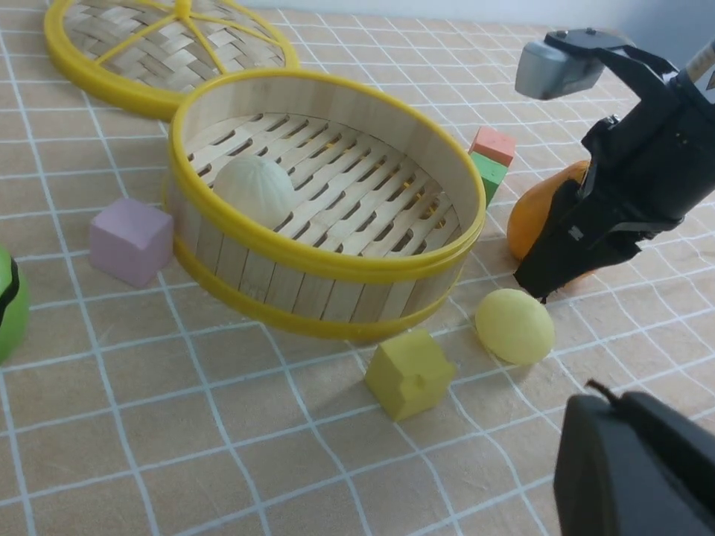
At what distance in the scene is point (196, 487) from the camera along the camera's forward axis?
0.322m

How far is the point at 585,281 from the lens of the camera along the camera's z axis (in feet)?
1.783

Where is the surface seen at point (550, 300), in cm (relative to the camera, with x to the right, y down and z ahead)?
(14.6, 2.5, 51.2)

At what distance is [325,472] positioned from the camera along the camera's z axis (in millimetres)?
349

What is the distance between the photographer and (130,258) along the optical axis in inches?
15.34

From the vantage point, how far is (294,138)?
524 millimetres

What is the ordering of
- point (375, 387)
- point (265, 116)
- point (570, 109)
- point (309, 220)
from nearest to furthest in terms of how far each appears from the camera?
point (375, 387) < point (309, 220) < point (265, 116) < point (570, 109)

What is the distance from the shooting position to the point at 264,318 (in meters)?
0.410

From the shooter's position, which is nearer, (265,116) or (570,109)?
(265,116)

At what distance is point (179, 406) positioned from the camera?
13.86 inches

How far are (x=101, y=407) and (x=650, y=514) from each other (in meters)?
0.307

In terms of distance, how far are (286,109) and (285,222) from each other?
0.133 m

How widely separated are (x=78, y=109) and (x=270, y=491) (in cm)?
34.3

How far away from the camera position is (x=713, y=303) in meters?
0.574

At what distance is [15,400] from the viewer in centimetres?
32.8

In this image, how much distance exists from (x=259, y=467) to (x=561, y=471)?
24.9 centimetres

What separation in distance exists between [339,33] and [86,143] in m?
0.370

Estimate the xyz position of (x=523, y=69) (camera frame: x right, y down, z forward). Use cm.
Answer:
(8.5, -10.1, 34.8)

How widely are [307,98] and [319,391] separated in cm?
25.9

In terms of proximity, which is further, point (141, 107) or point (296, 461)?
point (141, 107)

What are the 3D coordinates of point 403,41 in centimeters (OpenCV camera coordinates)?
(5.4, -26.8, 79.9)

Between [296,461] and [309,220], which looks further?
[309,220]

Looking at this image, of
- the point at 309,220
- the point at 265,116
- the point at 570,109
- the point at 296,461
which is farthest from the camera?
the point at 570,109
